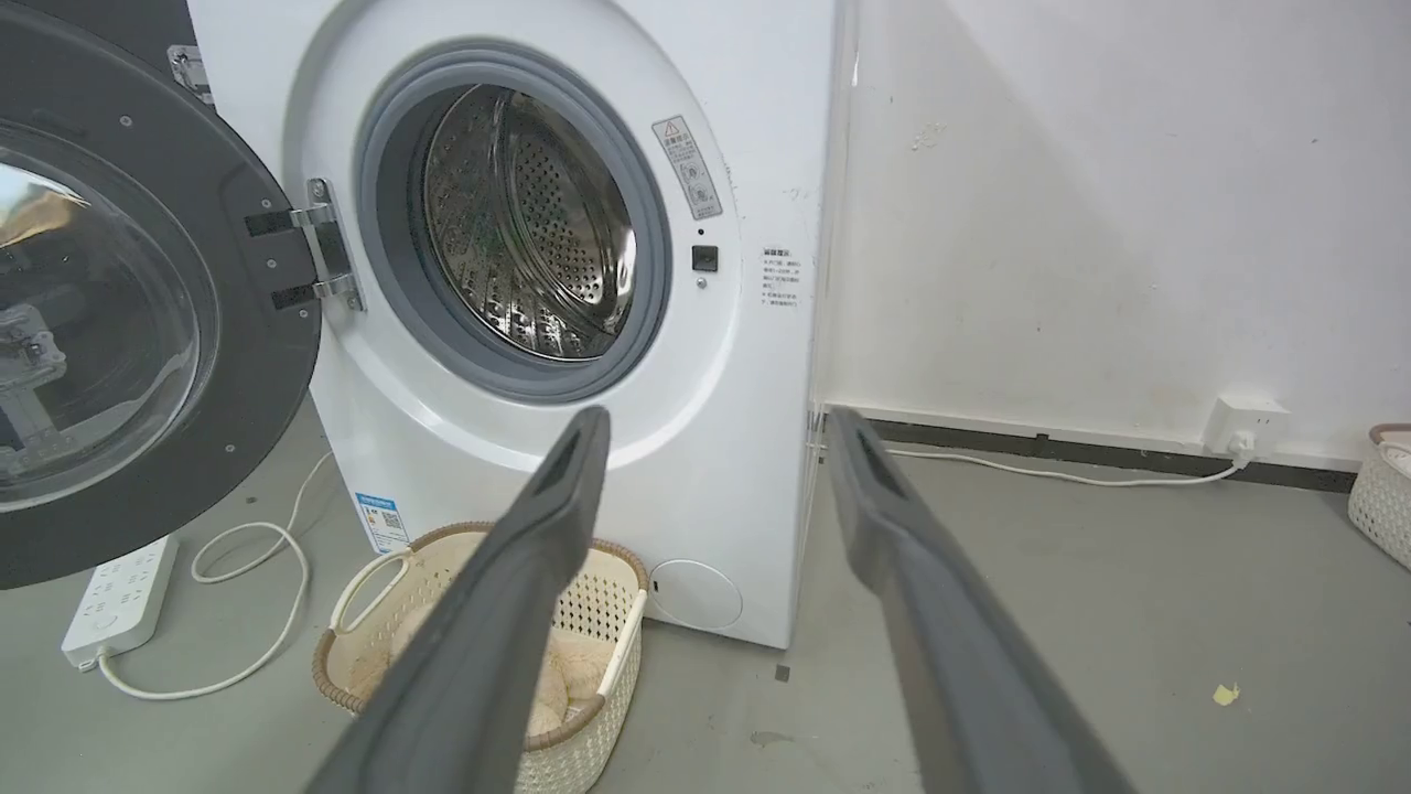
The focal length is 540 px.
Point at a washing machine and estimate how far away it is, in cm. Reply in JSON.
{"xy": [375, 277], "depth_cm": 58.0}
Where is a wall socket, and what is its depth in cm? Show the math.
Position in the image: (1247, 415)
Edge pixels: (1208, 423), (1285, 430)
Size in the image = √((1285 − 1208)² + (430 − 423)²) = 77 px
Physical size ≈ 12.1 cm
Distance = focal length × physical size ÷ size in the image = 540 × 12.1 ÷ 77 = 84.9 cm
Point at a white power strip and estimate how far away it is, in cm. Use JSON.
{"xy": [115, 621], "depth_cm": 68.7}
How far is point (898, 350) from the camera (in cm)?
98.7
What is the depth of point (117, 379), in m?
0.455
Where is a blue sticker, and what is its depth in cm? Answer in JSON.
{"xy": [379, 514], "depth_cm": 74.5}
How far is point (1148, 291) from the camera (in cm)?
83.7
